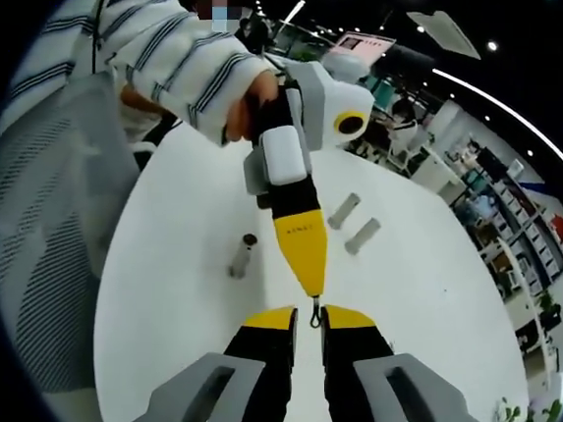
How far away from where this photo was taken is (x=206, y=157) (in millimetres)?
334

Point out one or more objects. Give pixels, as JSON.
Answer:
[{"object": "thin cotter pin", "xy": [314, 315]}]

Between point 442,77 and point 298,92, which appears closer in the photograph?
point 298,92

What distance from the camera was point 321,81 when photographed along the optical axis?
125 millimetres

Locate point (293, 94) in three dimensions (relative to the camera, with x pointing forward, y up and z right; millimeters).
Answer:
(124, 78, 6)

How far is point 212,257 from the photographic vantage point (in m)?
0.22

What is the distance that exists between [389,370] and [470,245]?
0.96 meters

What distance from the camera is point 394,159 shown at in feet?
6.97

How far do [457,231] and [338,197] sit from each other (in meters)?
0.66

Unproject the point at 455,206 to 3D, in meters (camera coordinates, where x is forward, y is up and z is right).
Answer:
(3.045, 0.110, 3.384)

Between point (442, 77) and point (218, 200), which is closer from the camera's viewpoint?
point (218, 200)

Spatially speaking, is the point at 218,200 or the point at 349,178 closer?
the point at 218,200

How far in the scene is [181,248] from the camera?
210mm

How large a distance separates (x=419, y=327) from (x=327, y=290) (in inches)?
7.11

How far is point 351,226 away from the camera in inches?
14.03

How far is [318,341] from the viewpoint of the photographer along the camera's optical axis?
7.50 inches

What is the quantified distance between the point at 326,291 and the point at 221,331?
0.448 ft

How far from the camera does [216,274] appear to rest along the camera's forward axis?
0.21m
